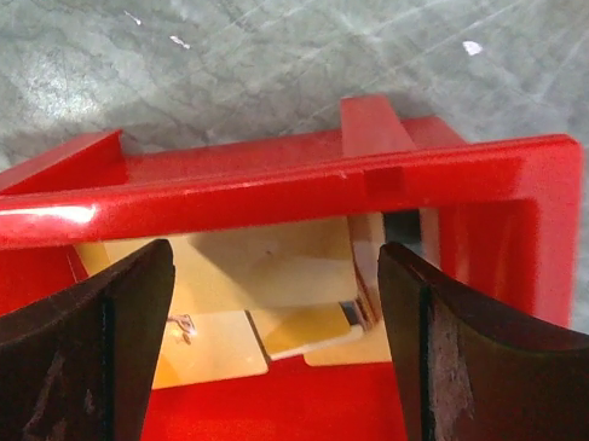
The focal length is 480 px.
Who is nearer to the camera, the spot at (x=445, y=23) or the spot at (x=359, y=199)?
The closer one is the spot at (x=359, y=199).
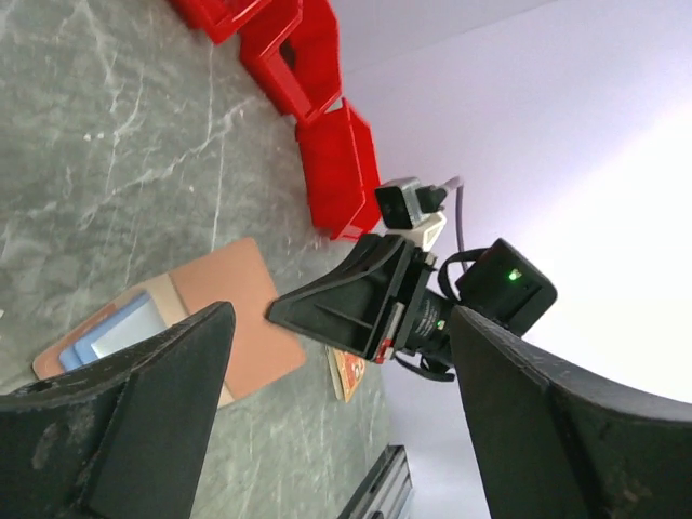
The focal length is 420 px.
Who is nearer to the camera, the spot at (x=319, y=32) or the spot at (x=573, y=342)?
The closer one is the spot at (x=319, y=32).
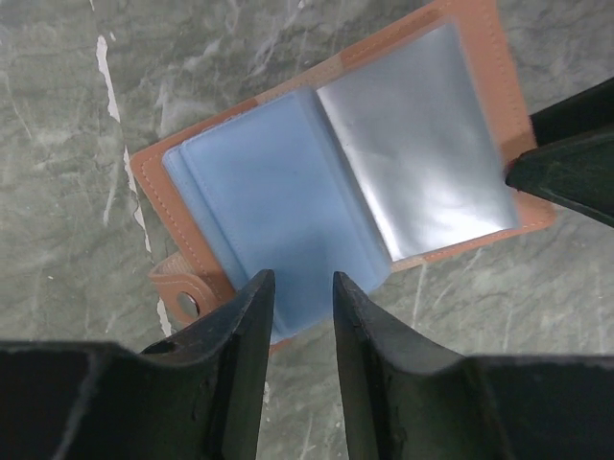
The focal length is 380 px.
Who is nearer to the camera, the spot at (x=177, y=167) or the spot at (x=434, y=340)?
The closer one is the spot at (x=177, y=167).
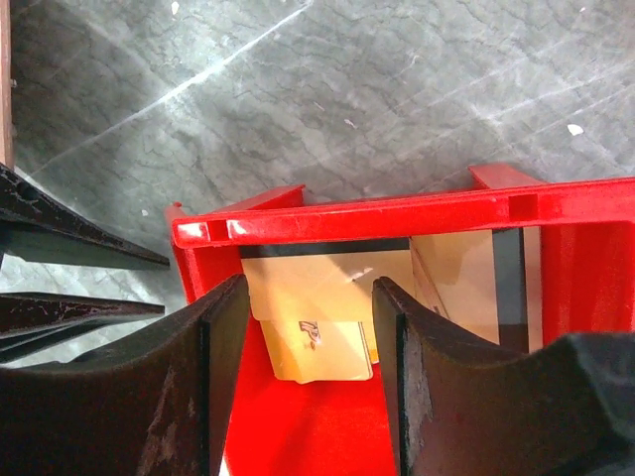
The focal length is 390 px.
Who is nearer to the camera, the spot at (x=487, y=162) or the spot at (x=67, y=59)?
The closer one is the spot at (x=487, y=162).
